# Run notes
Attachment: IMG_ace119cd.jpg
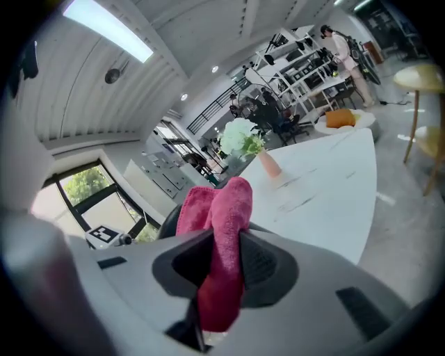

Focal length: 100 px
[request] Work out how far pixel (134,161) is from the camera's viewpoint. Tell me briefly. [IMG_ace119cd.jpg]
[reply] The camera is 4.2 feet from pixel (134,161).
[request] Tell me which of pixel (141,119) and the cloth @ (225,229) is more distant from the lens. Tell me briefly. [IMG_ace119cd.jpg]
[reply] Probably pixel (141,119).
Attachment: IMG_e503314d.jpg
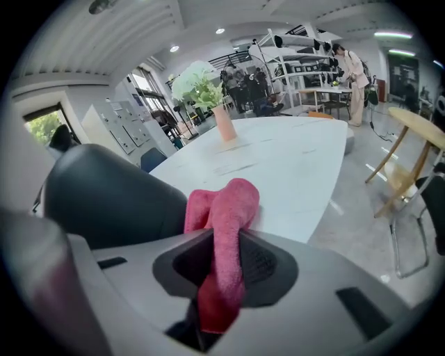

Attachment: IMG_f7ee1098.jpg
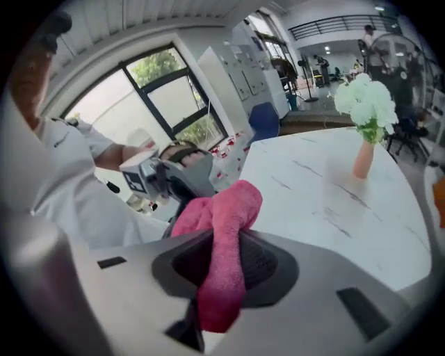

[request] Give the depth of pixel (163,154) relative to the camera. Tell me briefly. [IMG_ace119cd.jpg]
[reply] Roughly 6.7 feet from the viewpoint.
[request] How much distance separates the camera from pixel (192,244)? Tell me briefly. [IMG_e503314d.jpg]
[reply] Around 0.2 feet.
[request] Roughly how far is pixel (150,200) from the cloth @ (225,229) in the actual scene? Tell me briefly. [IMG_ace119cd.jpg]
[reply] ~6.3 feet
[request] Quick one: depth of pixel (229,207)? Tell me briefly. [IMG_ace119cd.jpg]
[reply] 0.3 feet.
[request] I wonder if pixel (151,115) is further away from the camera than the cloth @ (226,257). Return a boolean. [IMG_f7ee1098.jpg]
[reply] True
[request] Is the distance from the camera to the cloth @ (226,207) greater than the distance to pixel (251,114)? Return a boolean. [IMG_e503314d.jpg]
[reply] False
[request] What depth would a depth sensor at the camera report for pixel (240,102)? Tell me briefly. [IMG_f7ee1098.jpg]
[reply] About 4.3 feet.
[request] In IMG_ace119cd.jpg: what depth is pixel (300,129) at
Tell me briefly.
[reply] It's roughly 7.0 feet from the lens.
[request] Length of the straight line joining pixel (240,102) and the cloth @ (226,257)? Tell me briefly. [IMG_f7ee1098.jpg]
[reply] Estimated: 5.5 feet.
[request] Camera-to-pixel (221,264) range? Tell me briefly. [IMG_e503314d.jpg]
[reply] The camera is 0.3 feet from pixel (221,264).
